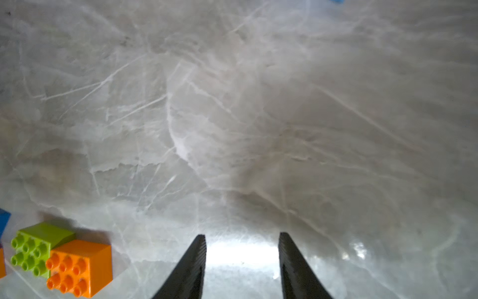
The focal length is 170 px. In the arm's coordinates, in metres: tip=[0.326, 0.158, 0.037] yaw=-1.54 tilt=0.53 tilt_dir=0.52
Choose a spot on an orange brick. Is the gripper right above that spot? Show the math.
Orange brick: pixel (78, 263)
Where the gripper would land: (249, 223)
Offset right in the picture ~ -0.139 m
Offset up in the picture ~ -0.039 m
Picture right, in the arm's axes = (cos(yaw), sin(yaw)) = (cos(-1.54), sin(-1.54)) = (0.031, -1.000)
Picture up, in the arm's axes = (-sin(yaw), cos(yaw)) = (1.000, 0.031)
Move = offset right * picture right + offset up * picture up = -0.139 * (0.031, -1.000) + (-0.039) * (1.000, 0.031) = (-0.043, 0.138) m
Target = tip + move = (0.326, 0.158) + (-0.043, 0.138) = (0.283, 0.296) m
Length of the move = sqrt((-0.043)**2 + 0.138**2) = 0.145 m
Lined up (within 0.02 m)? 0.145 >= 0.02, so no
